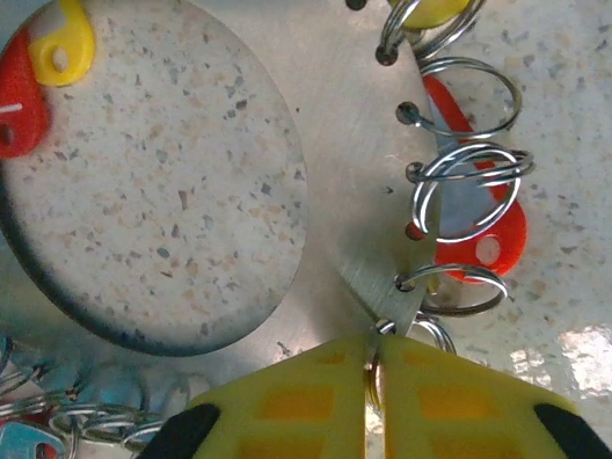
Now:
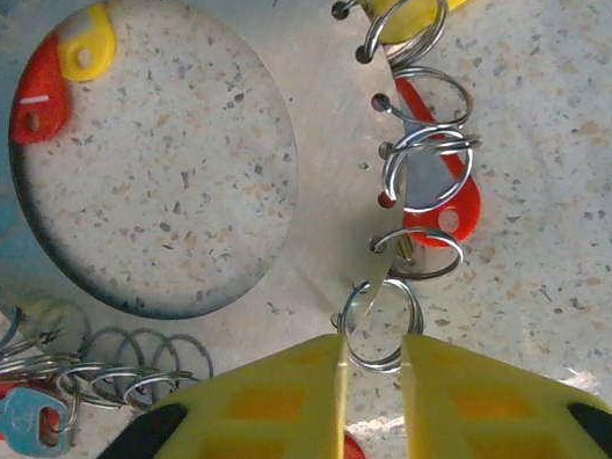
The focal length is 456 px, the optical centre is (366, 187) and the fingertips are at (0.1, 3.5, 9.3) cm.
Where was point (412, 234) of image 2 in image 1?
[446, 272]
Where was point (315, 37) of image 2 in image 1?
[326, 33]
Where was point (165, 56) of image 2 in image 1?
[154, 56]
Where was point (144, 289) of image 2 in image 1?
[143, 319]
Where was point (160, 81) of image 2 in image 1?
[150, 86]
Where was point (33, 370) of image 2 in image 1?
[25, 409]
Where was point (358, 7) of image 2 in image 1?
out of view
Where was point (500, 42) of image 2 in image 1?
[557, 35]
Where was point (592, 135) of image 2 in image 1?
out of view
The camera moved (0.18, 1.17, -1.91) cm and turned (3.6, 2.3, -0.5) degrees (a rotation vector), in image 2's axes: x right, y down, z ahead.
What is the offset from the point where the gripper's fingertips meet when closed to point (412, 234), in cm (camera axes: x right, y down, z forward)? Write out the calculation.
Same point in image 1: (446, 272)
Lens distortion: small
Without the rotation = (446, 272) rotated by (-3.6, -2.3, 0.5) degrees = (427, 302)
Parallax in y = 302 - 234 = 68 px
Pixels from centre = 302 - 187 = 115 px
Depth = (focal length × move down - pixels from centre × move ahead) / parallax = (456 × 1.17 - 115 × (-1.91)) / 68 = (533.52 - (-219.65)) / 68 = 753.17 / 68 = 11.1 cm
Right of the camera = (x - centre x) × depth / focal length = (412 - 366) × 11.1 / 456 = 1.1 cm
Down from the camera = (y - centre y) × depth / focal length = (234 - 187) × 11.1 / 456 = 1.1 cm
Offset = (right, down, depth) - fingertips = (1.1, 1.1, 11.1) - (0.1, 3.5, 9.3) = (1.0, -2.4, 1.8) cm
Between the fingers? no
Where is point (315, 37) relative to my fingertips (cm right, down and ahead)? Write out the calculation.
Same point in image 1: (326, 33)
Lens distortion: small
Without the rotation = (326, 33) rotated by (-3.6, -2.3, 0.5) degrees = (310, 63)
Parallax in y = 63 - 37 = 26 px
Pixels from centre = 63 - 187 = -124 px
Depth = (focal length × move down - pixels from centre × move ahead) / parallax = (456 × 1.17 - (-124) × (-1.91)) / 26 = (533.52 - 236.84) / 26 = 296.68 / 26 = 11.4 cm
Right of the camera = (x - centre x) × depth / focal length = (315 - 366) × 11.4 / 456 = -1.3 cm
Down from the camera = (y - centre y) × depth / focal length = (37 - 187) × 11.4 / 456 = -3.8 cm
Offset = (right, down, depth) - fingertips = (-1.3, -3.8, 11.4) - (0.1, 3.5, 9.3) = (-1.4, -7.3, 2.1) cm
Between the fingers? no
